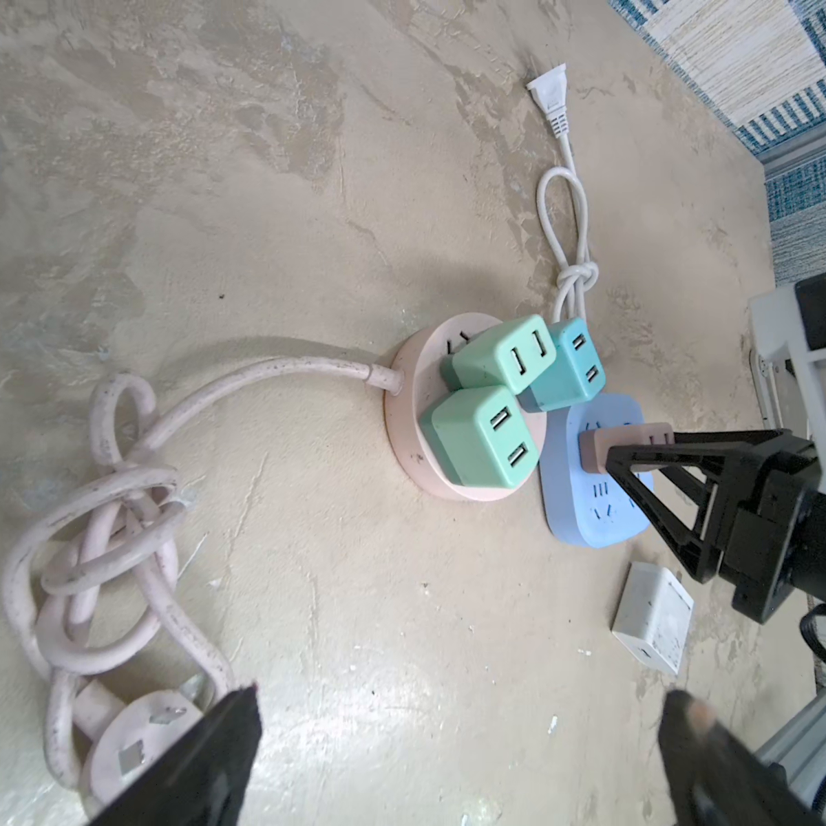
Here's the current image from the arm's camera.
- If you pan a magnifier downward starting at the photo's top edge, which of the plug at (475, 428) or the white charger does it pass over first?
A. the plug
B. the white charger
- A. the plug
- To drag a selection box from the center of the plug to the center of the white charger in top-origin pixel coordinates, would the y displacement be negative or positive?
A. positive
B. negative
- A. positive
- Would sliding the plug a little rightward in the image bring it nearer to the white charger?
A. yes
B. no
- A. yes
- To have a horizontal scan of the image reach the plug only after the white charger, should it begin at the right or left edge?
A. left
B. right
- B. right
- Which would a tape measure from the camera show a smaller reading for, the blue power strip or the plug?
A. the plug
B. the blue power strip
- A. the plug
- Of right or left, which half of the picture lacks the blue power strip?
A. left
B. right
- A. left
